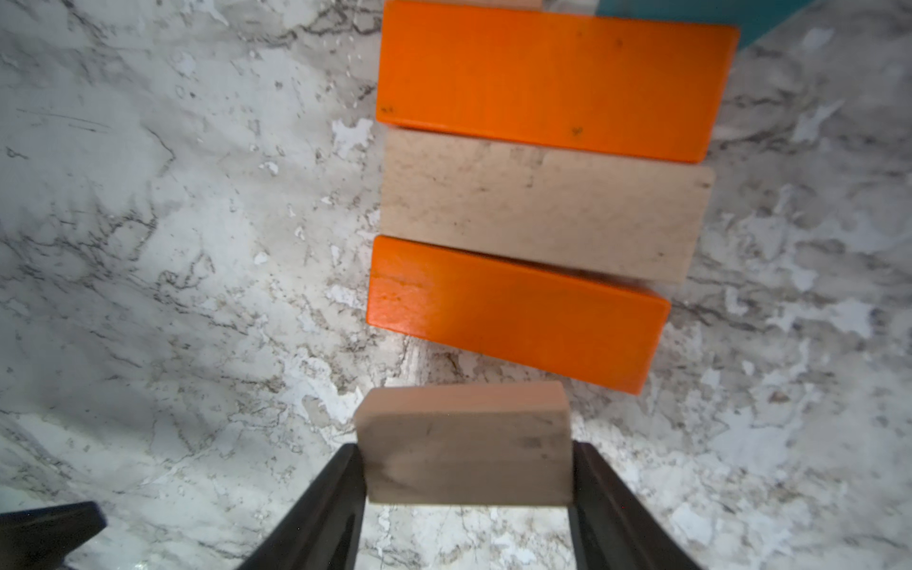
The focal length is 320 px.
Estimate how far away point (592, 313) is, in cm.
9.2
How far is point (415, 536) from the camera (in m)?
0.140
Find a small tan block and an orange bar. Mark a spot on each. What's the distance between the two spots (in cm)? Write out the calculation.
Small tan block: at (467, 444), depth ≈ 8.2 cm
Orange bar: at (574, 327), depth ≈ 9.4 cm
Gap across the image ≈ 4.2 cm
Depth gap = 9.4 − 8.2 = 1.2 cm
Straight-line distance = √(gap across the image² + depth gap²) = √(4.2² + 1.2²) = 4.4 cm
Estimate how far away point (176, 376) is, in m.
0.145
